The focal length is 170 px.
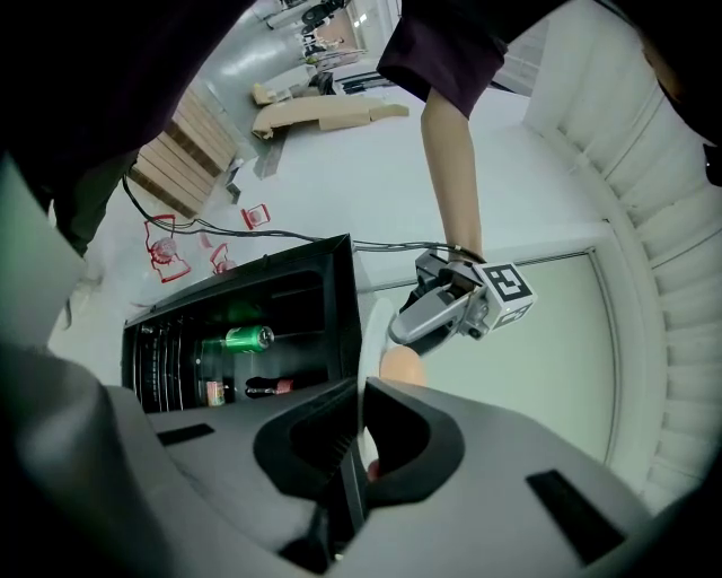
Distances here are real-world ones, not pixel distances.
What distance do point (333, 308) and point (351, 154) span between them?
4.223 ft

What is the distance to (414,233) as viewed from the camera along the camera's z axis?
74.2cm

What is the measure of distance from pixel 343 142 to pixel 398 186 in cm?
71.8

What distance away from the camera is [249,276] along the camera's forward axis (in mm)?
197

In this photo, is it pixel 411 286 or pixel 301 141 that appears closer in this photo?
pixel 411 286

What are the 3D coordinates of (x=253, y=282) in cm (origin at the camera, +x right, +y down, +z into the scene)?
(-14.2, -0.9, 19.6)

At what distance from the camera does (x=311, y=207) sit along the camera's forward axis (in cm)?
92.5

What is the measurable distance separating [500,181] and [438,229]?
1.831ft

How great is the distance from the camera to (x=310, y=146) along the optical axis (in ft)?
3.83

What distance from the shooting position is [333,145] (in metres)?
1.09

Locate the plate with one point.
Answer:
(369, 344)

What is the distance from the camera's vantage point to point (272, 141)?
4.541 feet

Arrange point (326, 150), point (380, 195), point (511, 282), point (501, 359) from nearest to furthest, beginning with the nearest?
point (511, 282)
point (501, 359)
point (380, 195)
point (326, 150)

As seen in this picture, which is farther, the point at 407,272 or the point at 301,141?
the point at 301,141

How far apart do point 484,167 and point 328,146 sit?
1.13m

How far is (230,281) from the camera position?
0.669ft

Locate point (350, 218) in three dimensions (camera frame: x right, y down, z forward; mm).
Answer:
(-72, -369, 841)

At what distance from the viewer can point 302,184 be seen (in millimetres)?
1013

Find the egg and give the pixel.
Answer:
(403, 366)
